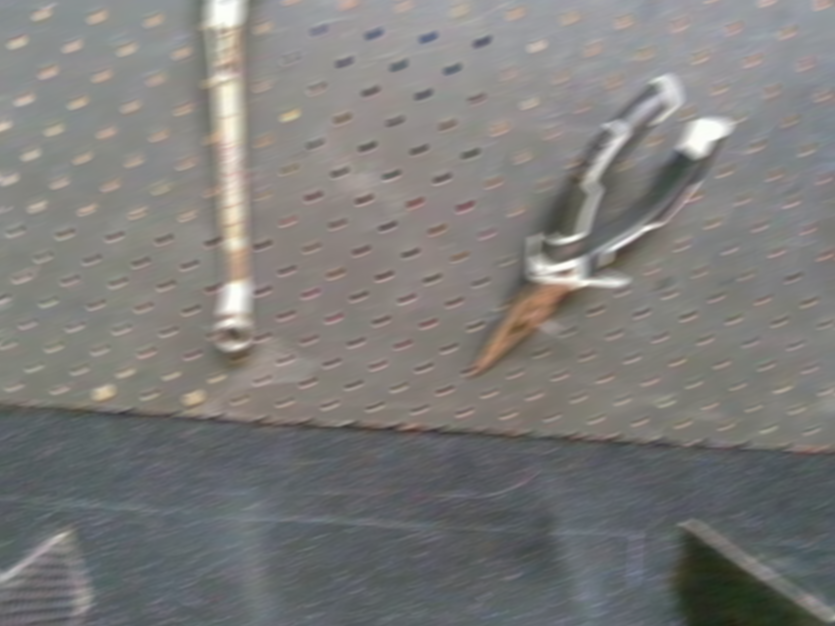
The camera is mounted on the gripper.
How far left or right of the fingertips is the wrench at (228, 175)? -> 8.1 centimeters to the left
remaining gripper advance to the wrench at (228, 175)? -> About 23.0 centimeters
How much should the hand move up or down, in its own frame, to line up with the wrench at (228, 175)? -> 1.1 centimeters up
